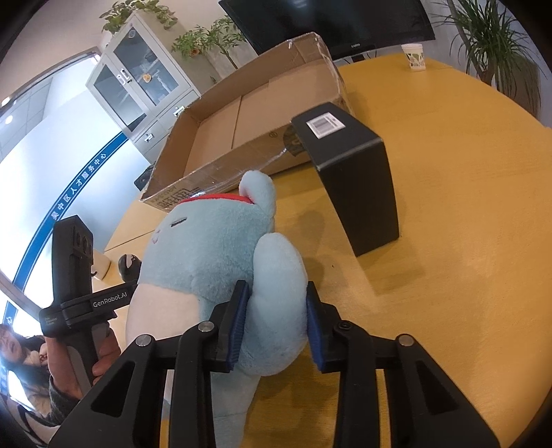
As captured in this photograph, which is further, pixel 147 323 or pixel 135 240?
pixel 135 240

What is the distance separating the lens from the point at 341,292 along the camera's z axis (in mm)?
141

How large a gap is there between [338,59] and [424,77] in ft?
2.759

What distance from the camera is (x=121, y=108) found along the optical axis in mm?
1157

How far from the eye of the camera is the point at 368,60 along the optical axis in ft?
1.905

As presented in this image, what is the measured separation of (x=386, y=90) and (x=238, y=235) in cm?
43.2

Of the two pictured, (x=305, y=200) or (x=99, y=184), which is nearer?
(x=305, y=200)

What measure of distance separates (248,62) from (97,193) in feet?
5.018

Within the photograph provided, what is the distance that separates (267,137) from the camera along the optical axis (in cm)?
19.3

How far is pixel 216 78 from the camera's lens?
120.6 centimetres

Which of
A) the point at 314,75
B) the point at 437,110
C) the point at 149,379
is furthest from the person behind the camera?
the point at 314,75

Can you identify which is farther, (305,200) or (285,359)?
(305,200)

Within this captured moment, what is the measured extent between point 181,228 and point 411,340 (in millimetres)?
130

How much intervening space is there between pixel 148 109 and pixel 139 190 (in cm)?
69.3

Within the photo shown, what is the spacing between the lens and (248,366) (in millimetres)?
97

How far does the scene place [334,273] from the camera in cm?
15.4

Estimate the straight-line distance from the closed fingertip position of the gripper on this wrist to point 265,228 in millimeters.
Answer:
40

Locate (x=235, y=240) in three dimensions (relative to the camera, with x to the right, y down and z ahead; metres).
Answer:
(-0.023, 0.008, 0.127)

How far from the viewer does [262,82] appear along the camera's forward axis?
1.417 ft

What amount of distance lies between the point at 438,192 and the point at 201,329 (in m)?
0.201

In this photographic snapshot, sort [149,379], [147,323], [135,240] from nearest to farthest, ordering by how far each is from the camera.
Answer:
[149,379] < [147,323] < [135,240]

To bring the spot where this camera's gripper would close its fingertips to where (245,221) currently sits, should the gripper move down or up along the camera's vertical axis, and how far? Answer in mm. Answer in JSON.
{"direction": "up", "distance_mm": 40}

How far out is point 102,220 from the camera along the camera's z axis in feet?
4.115

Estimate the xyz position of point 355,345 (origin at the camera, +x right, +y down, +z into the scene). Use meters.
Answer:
(0.029, 0.042, 0.063)

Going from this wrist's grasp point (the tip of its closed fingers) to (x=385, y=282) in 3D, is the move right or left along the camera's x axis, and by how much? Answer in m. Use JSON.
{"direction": "right", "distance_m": 0.076}

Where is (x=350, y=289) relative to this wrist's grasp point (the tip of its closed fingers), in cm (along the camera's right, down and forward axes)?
(5.3, 0.8, 1.0)

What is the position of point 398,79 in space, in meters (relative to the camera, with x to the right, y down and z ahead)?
(0.296, -0.349, 0.345)
